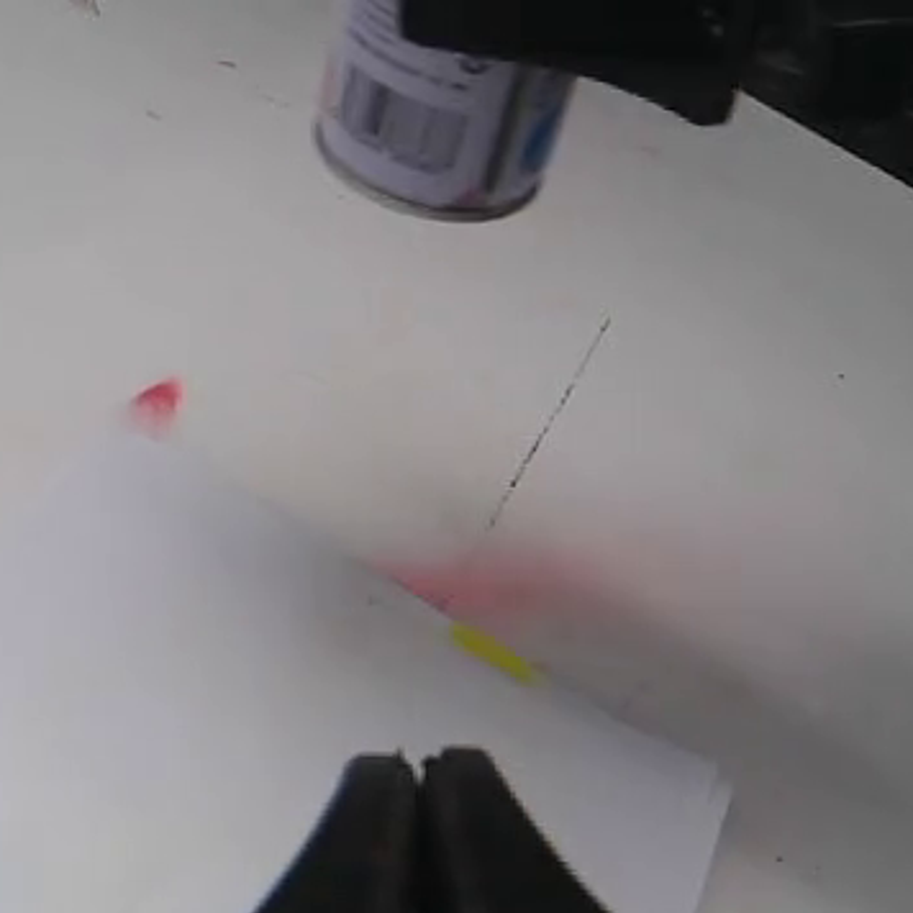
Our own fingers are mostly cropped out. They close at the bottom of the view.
The gripper needs to line up with the can; what side-to-side move does that take?
0.6 cm to the right
Would the can remain out ahead of the end effector after it moves 9 cm forward?
[A] No
[B] Yes
B
